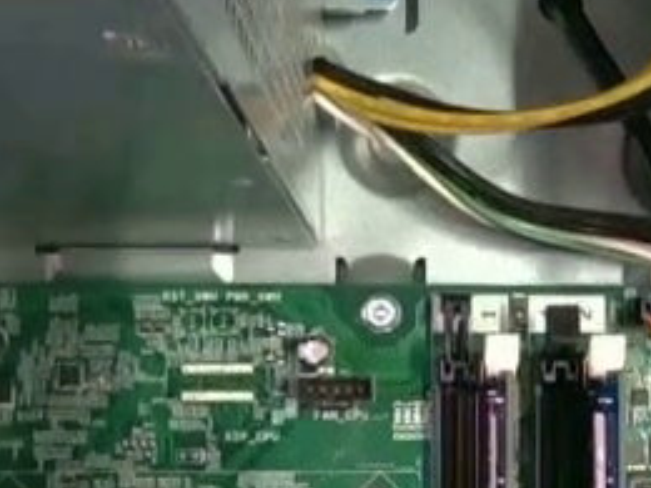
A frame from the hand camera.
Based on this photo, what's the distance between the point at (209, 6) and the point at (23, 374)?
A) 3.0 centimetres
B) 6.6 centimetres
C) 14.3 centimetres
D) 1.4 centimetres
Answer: C
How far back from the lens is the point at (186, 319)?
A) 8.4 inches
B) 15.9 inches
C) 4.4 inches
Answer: A
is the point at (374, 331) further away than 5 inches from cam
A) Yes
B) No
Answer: A
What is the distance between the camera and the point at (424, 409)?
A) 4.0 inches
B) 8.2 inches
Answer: B
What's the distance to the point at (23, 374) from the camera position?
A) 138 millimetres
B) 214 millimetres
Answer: B
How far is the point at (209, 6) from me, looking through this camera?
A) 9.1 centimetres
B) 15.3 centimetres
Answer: A
